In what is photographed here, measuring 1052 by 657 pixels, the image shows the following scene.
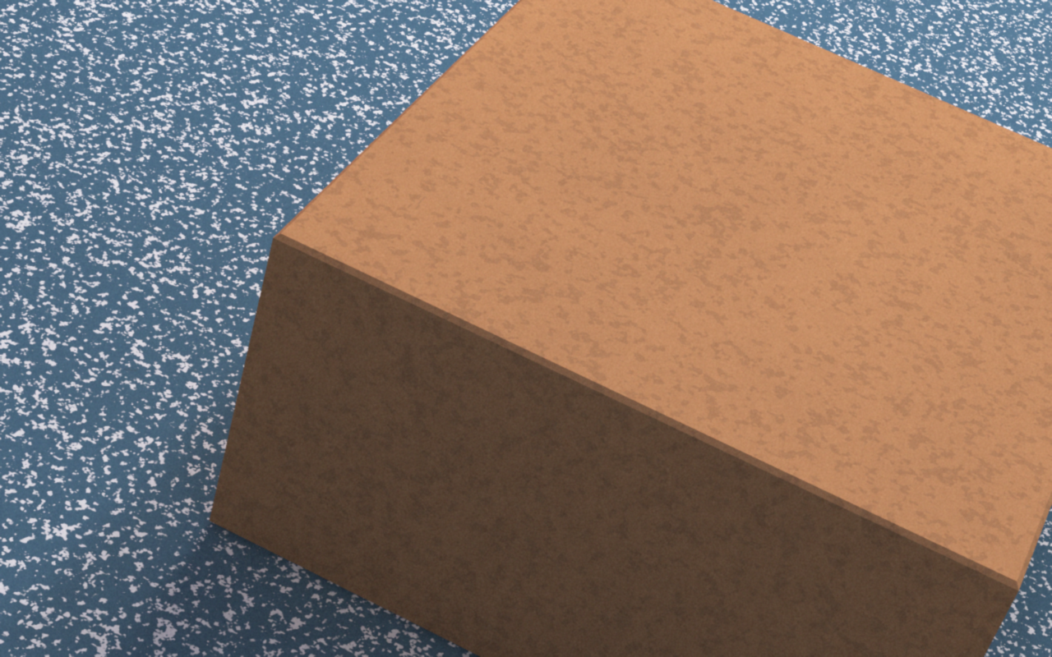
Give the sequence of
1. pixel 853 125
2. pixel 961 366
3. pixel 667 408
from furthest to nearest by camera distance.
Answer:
pixel 853 125
pixel 961 366
pixel 667 408

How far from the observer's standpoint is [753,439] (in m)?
0.345

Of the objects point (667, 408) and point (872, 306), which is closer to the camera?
point (667, 408)

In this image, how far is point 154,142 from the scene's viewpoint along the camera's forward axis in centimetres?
47.5

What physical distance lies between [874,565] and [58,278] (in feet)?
0.563

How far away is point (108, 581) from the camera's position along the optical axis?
37.6 cm

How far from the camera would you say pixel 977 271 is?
397 mm

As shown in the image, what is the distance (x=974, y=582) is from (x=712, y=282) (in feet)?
0.223

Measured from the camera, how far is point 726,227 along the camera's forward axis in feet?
1.272

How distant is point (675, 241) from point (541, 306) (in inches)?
1.33

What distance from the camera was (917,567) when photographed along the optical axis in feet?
1.112

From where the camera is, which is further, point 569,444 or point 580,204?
point 580,204

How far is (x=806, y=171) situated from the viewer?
1.340 feet

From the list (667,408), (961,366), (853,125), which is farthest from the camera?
(853,125)

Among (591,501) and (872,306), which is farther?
(872,306)

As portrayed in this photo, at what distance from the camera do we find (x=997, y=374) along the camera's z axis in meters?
0.374

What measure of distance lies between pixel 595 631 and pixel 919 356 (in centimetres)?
6.8

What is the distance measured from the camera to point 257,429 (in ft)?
1.237

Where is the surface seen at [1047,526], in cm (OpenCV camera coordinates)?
(10.1, 3.8, 44.9)

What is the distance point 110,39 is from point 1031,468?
0.776 ft

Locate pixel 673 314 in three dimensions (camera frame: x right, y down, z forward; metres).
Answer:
(0.023, -0.002, 0.365)

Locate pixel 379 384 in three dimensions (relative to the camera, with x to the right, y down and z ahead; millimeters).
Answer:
(-23, 9, 362)

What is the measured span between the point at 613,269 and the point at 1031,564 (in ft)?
0.391
